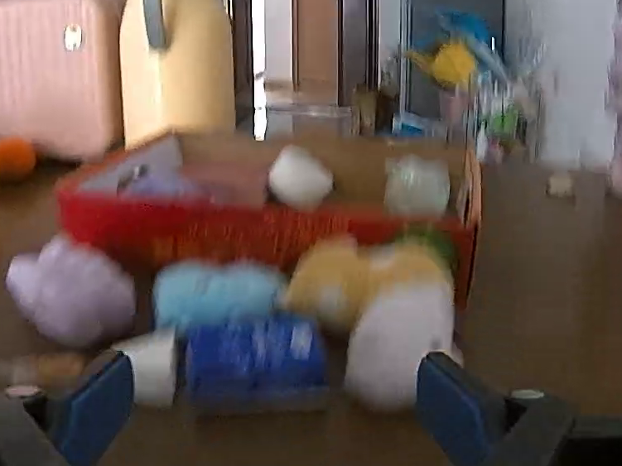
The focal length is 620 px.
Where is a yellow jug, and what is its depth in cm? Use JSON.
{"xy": [176, 55], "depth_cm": 68.9}
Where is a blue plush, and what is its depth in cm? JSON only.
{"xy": [195, 294], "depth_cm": 38.6}
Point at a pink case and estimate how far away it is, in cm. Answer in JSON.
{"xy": [25, 62], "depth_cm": 76.8}
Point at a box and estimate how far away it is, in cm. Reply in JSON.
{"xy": [149, 234], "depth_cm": 47.6}
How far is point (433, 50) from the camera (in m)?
2.990
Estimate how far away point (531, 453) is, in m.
0.079
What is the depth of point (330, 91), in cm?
531.5
